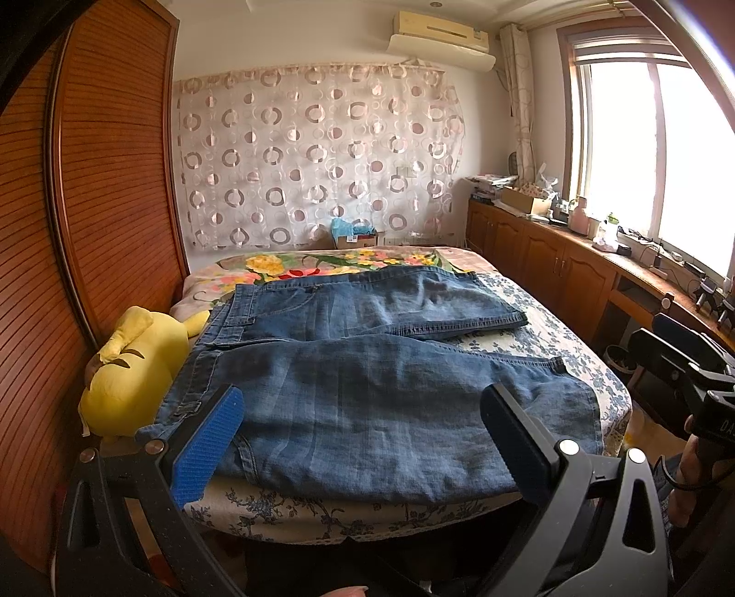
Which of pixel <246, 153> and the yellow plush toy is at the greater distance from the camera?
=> Farther: pixel <246, 153>
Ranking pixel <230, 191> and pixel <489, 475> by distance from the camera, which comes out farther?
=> That's pixel <230, 191>.
